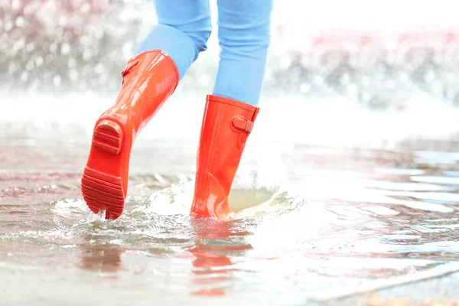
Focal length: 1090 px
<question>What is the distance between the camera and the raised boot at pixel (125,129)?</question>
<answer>~2.84 m</answer>
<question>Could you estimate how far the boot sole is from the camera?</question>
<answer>~2.83 m</answer>
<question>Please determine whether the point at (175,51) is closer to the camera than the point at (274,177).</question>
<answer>Yes</answer>
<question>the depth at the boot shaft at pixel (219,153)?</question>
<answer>~3.09 m</answer>
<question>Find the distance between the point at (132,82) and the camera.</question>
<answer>~2.97 m</answer>
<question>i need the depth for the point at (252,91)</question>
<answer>~3.12 m</answer>
